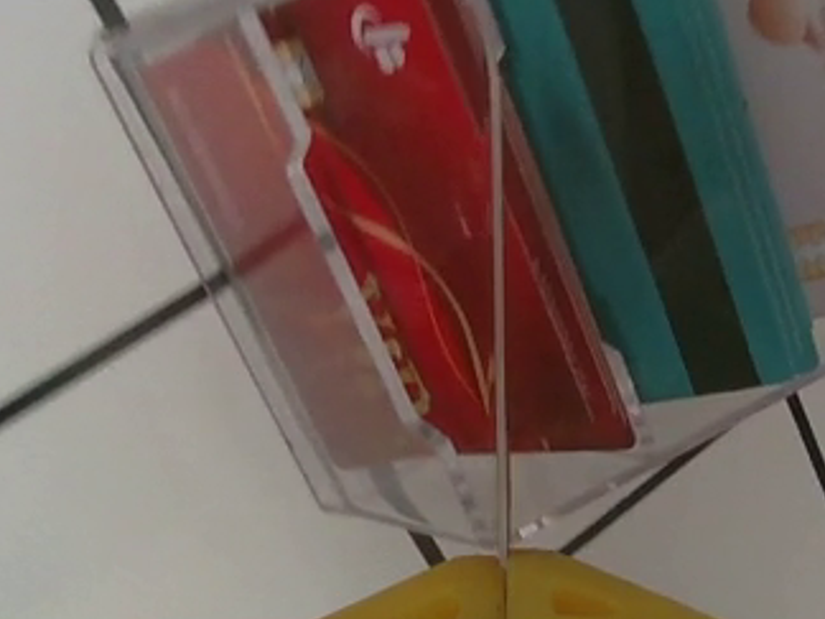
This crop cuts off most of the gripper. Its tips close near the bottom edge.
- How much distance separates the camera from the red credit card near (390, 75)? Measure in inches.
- 6.2 in
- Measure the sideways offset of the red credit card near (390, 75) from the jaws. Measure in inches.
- Left 0.7 in
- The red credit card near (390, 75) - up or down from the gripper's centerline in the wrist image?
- Up
